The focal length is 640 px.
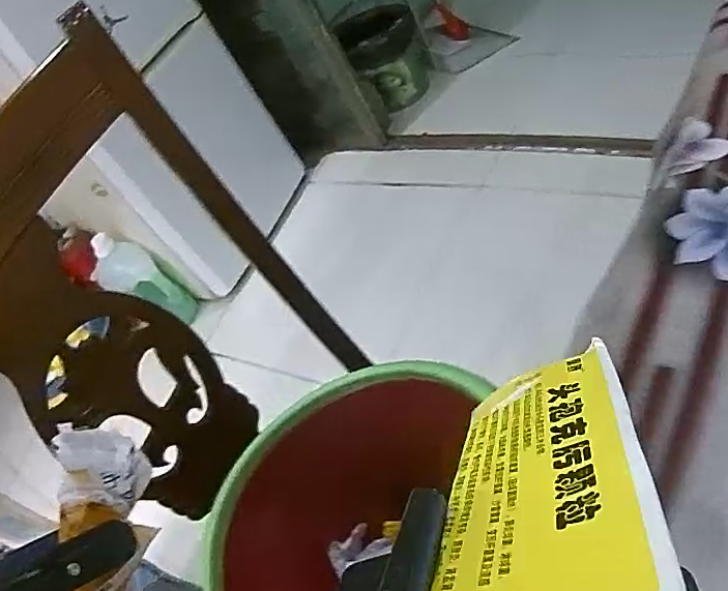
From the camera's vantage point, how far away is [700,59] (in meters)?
0.388

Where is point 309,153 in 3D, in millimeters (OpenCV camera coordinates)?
(-182, -443, 1979)

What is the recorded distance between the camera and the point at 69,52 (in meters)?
0.447

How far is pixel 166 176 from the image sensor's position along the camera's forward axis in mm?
1519

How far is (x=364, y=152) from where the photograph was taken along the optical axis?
185.1 centimetres

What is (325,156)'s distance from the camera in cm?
193.2

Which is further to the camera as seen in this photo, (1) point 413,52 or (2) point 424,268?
(1) point 413,52

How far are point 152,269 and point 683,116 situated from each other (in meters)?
1.521

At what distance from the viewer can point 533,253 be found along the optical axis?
132.7 centimetres

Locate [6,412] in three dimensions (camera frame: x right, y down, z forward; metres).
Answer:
(-1.336, 0.384, 2.056)

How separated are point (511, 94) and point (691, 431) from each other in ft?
5.335

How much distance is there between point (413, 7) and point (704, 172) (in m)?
1.843

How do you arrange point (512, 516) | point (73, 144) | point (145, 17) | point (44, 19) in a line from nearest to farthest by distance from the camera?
point (512, 516) < point (73, 144) < point (44, 19) < point (145, 17)

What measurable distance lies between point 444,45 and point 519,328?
1.120 meters

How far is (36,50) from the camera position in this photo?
1.174 metres

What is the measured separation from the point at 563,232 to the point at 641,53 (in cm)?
70.3

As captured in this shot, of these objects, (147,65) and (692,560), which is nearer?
(692,560)

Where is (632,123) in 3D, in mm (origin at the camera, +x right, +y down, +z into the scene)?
(640, -436, 1434)

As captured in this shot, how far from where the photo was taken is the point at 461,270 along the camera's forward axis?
4.556 ft

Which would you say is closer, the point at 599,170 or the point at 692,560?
the point at 692,560

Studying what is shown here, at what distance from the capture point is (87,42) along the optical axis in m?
0.449

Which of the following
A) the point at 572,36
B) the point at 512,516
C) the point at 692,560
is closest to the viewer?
the point at 512,516

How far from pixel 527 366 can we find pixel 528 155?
0.605 m
